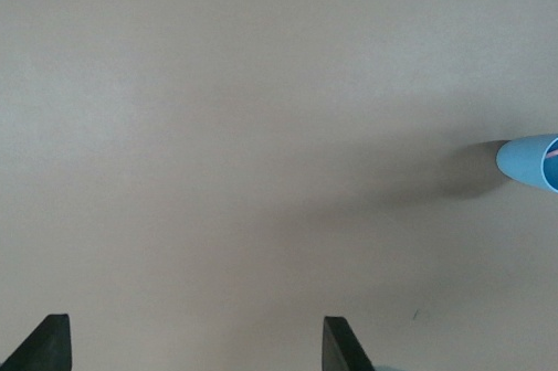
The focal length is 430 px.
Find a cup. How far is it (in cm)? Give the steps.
Pixel: (538, 162)
Edge pixels: (534, 136), (534, 186)
Size in the image = 186 - 136 = 50 px
Real size ≈ 6.6 cm
Depth = focal length * real size / size in the image = 430 * 6.6 / 50 = 56.8 cm
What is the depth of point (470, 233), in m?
0.652
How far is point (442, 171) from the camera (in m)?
0.638
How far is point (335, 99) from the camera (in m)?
0.619
